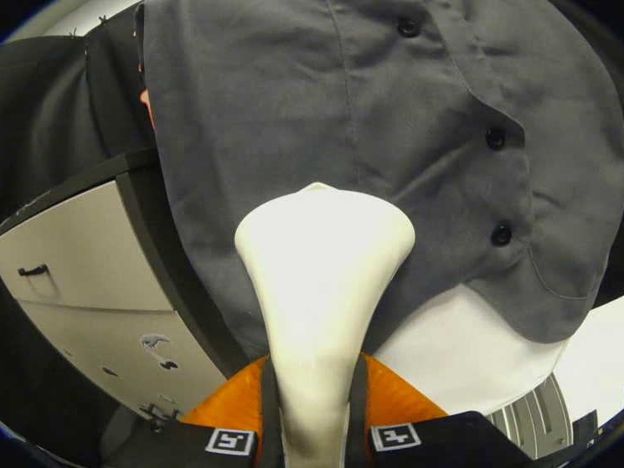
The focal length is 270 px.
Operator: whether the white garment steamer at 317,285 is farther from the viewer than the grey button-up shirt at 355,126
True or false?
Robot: false
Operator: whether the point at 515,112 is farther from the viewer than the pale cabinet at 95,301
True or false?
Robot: false
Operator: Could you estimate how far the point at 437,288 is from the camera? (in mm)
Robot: 177 mm
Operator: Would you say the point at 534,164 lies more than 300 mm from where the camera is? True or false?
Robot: false
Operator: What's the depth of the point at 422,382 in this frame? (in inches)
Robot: 8.5 in
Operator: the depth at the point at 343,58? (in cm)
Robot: 13.5 cm
